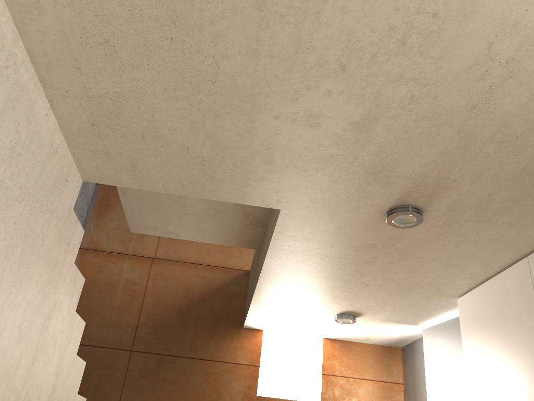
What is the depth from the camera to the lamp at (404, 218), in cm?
227.0
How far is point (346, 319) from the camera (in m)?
3.86
